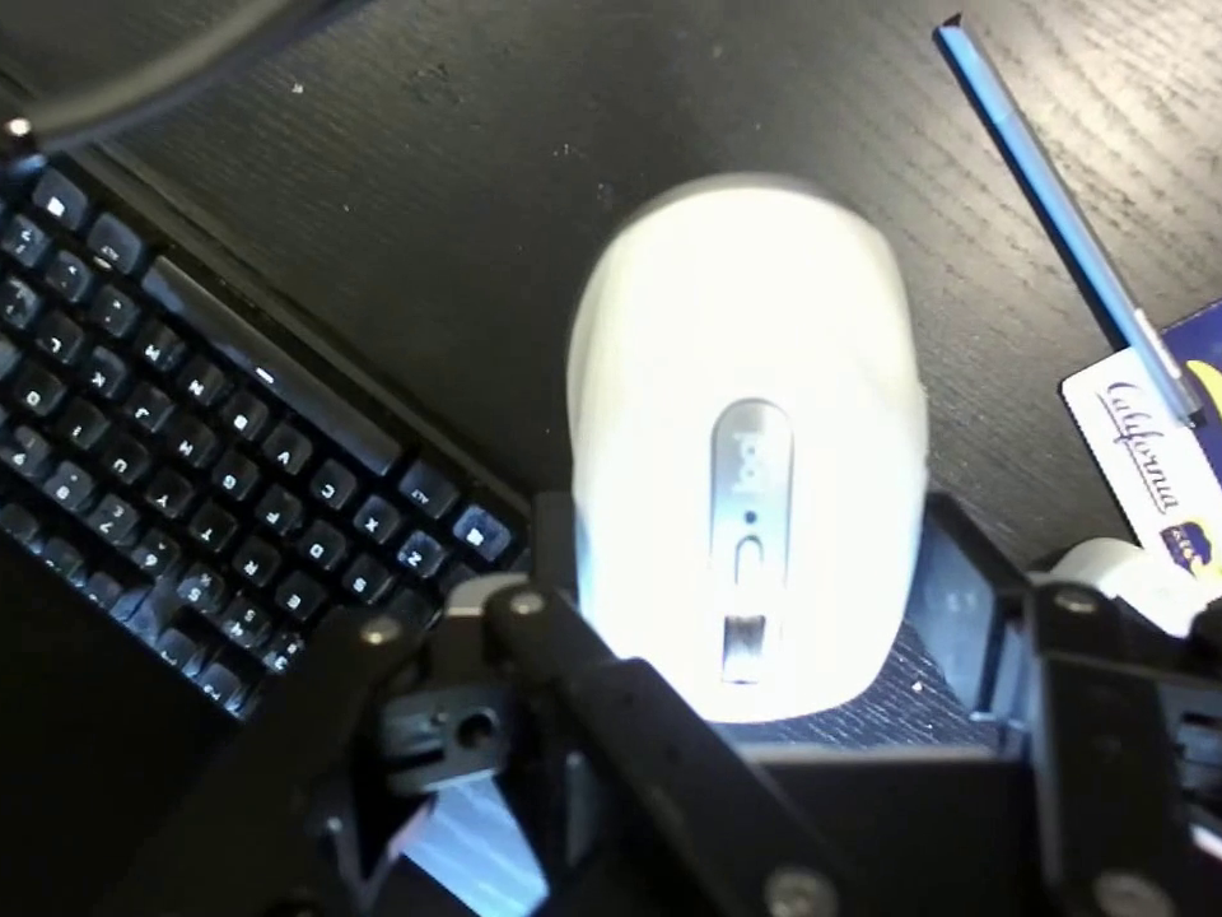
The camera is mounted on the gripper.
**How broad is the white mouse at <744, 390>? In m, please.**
0.061 meters

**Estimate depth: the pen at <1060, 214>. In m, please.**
0.310 meters

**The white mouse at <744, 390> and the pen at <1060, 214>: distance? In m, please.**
0.216 meters

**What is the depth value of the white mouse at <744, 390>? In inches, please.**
6.1 inches

